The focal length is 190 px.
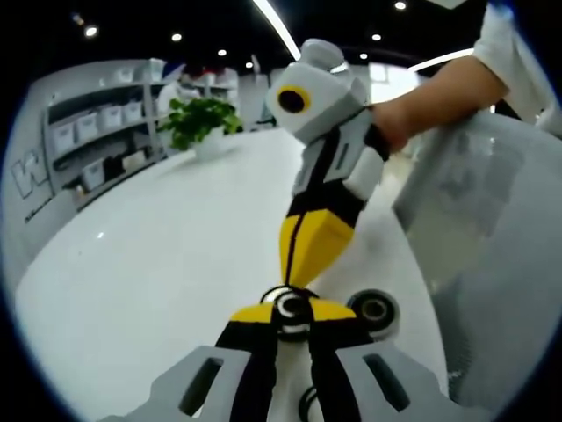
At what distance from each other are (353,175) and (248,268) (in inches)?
5.40

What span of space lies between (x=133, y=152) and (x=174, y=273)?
112.52 inches

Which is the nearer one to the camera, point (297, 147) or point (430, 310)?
point (430, 310)

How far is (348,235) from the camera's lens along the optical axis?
0.105 m

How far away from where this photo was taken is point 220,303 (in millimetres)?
148

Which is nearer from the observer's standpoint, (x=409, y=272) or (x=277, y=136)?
(x=409, y=272)

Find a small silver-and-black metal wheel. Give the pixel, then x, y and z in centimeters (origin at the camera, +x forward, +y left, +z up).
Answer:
(291, 305), at (12.0, -0.4, -6.3)

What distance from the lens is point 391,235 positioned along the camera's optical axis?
20.5cm

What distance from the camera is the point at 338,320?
3.21 inches

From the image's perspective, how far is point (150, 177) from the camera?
0.663m

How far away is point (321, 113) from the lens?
0.419 feet

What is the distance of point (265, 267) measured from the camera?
7.23 inches

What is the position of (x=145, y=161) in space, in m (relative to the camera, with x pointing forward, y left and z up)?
(1.844, 1.841, 0.710)

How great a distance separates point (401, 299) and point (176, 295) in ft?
0.704

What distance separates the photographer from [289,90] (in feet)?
0.394

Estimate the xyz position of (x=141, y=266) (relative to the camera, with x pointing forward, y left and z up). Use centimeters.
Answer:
(18.9, 19.5, -6.8)

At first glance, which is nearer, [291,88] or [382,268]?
[291,88]

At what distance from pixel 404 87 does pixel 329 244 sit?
5.560 metres
